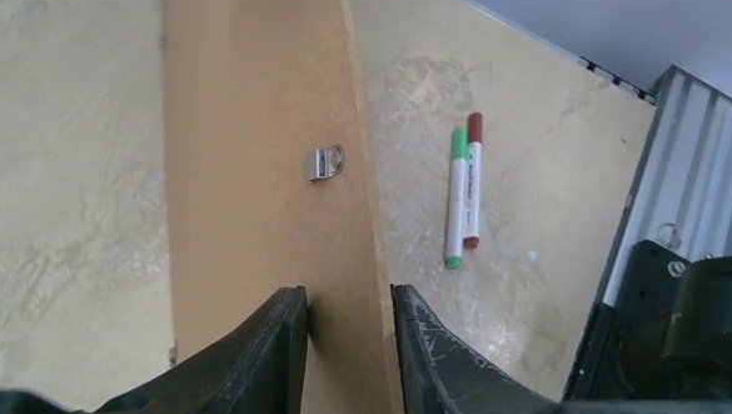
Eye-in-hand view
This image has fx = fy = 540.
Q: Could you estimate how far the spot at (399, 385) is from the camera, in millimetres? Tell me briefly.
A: In this image, the depth of the spot at (399, 385) is roughly 120 millimetres.
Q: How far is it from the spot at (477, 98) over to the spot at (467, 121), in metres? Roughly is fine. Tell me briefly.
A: The spot at (477, 98) and the spot at (467, 121) sit about 0.03 metres from each other.
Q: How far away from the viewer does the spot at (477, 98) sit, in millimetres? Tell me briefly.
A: Relative to the camera, the spot at (477, 98) sits at a depth of 489 millimetres.
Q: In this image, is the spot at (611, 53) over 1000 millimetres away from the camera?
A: No.
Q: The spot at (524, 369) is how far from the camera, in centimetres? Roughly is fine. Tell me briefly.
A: The spot at (524, 369) is at a depth of 41 centimetres.
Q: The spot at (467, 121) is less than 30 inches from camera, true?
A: Yes.
